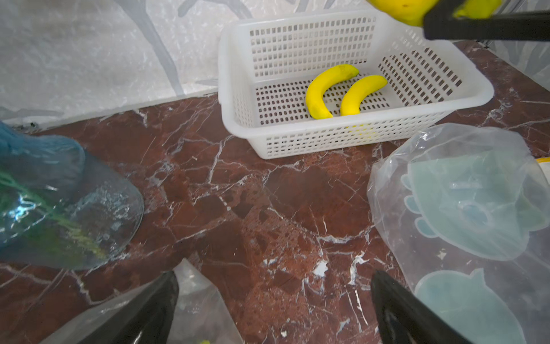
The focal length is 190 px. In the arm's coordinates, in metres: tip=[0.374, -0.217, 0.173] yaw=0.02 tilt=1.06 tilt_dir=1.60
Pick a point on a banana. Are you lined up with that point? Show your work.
Banana: pixel (341, 73)
Where the gripper would land if lowered vertically: (276, 296)
Error right in the image ≈ 0.133 m
Error up in the image ≈ 0.358 m
Image right, in the arm's axes = (cos(yaw), sin(yaw)) = (cos(0.02), sin(0.02)) = (1.000, 0.020)
Image up, in the arm's axes = (-sin(yaw), cos(yaw)) = (-0.020, 1.000)
Move = error right × image right + error up × image up = 0.133 × (1.000, 0.020) + 0.358 × (-0.020, 1.000) = (0.126, 0.361) m
New position = tip + move = (0.374, -0.217) + (0.126, 0.361) = (0.500, 0.144) m
Distance to move = √(0.126² + 0.361²) = 0.382 m
Lined up (within 0.02 m)? 0.382 ≥ 0.02, so no
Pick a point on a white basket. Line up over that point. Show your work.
White basket: pixel (273, 53)
Where the gripper would land if lowered vertically: (276, 296)
Error right in the image ≈ -0.002 m
Error up in the image ≈ 0.390 m
Image right, in the arm's axes = (cos(yaw), sin(yaw)) = (cos(0.02), sin(0.02)) = (1.000, 0.020)
Image up, in the arm's axes = (-sin(yaw), cos(yaw)) = (-0.020, 1.000)
Move = error right × image right + error up × image up = -0.002 × (1.000, 0.020) + 0.390 × (-0.020, 1.000) = (-0.010, 0.390) m
New position = tip + move = (0.374, -0.217) + (-0.010, 0.390) = (0.364, 0.173) m
Distance to move = √((-0.010)² + 0.390²) = 0.390 m
Already lined up (within 0.02 m)? 0.390 ≥ 0.02, so no
